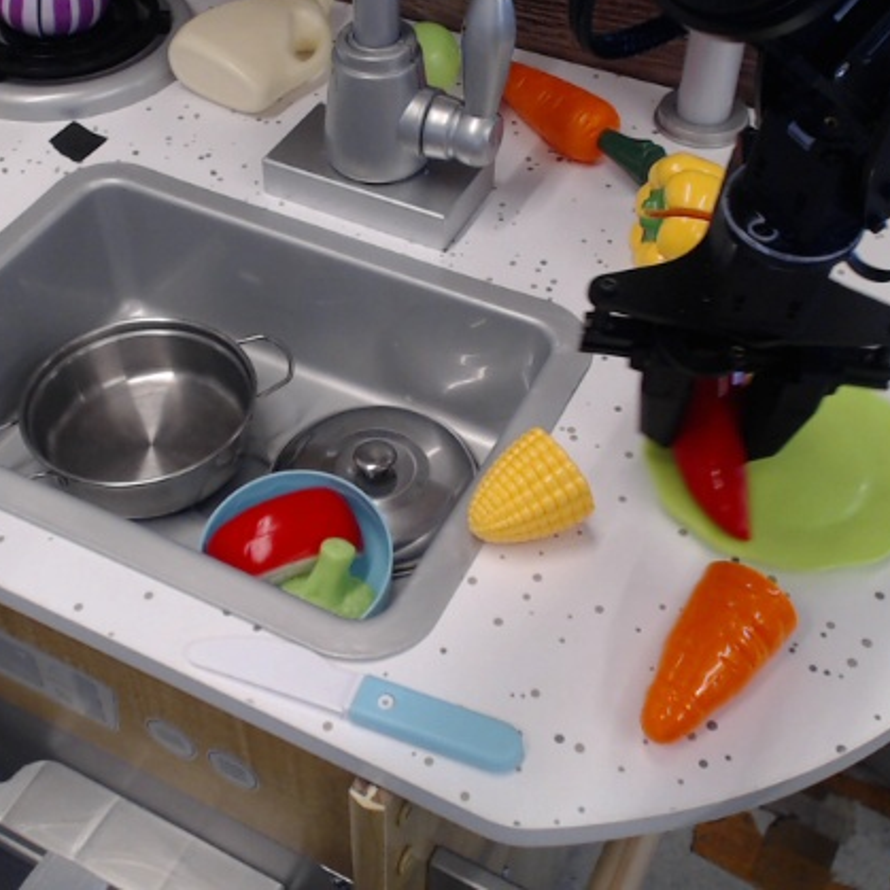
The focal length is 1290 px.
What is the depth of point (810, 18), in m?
0.275
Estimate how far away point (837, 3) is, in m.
0.277
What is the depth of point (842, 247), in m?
0.357
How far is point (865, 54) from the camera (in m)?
0.288
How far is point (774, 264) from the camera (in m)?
0.359
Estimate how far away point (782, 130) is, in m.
0.341
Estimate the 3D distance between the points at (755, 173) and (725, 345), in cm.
7.4
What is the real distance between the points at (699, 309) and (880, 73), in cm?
11.5
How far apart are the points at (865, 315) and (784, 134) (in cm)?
8.7
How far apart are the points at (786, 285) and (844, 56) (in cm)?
10.3
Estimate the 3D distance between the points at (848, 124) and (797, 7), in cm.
10.0
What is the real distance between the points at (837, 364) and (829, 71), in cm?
14.5
